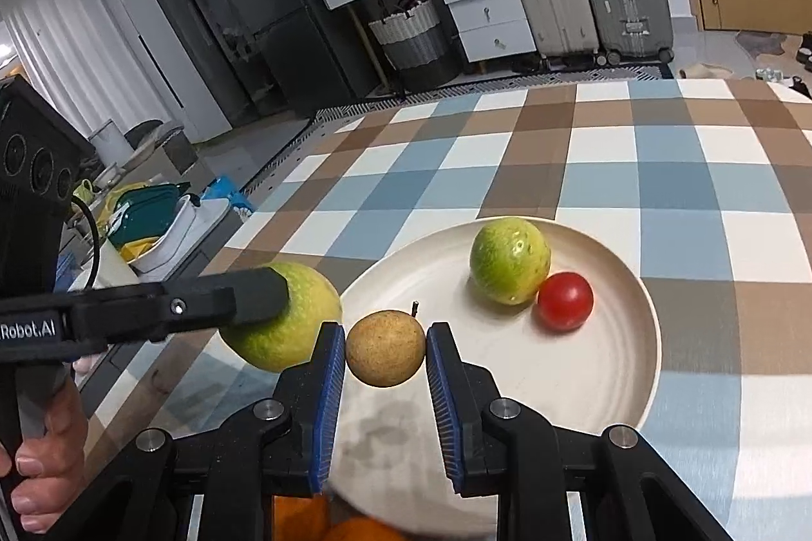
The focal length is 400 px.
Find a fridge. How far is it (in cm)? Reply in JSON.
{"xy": [263, 12], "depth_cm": 202.5}
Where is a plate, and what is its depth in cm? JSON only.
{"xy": [633, 360], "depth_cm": 16.3}
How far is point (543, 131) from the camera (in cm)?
37.4
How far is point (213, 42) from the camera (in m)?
2.594
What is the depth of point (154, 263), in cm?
74.4
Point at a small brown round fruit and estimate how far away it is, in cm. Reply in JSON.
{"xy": [386, 348], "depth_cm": 11.8}
